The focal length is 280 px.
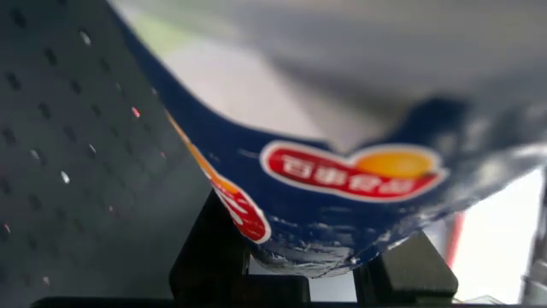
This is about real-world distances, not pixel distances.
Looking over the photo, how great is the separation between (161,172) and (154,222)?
0.185 feet

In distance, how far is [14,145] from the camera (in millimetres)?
170

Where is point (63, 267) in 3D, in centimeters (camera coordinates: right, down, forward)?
(-18.3, 9.5, 24.1)

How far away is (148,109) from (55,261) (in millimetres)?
150

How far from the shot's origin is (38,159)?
0.612ft

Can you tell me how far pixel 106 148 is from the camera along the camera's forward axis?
23.1 cm

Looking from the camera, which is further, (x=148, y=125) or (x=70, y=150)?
(x=148, y=125)

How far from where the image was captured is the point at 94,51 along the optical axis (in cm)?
18.9

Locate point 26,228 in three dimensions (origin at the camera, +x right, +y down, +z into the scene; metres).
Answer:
(-0.178, 0.050, 0.199)

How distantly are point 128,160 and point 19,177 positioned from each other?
8.5cm

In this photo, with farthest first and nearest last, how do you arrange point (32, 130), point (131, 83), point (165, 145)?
1. point (165, 145)
2. point (131, 83)
3. point (32, 130)

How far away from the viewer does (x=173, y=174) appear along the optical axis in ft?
1.002

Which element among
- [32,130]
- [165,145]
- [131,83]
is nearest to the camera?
[32,130]

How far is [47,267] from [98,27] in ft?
0.641

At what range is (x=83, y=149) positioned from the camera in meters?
0.213

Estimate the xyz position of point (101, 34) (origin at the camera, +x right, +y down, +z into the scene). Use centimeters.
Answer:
(-11.7, -8.4, 18.8)

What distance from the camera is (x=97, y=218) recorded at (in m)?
0.253

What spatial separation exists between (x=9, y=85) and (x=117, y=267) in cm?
17.2

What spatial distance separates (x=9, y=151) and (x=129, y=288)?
0.147m

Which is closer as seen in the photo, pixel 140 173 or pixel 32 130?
pixel 32 130

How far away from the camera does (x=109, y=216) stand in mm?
265

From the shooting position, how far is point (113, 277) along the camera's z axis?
0.815ft
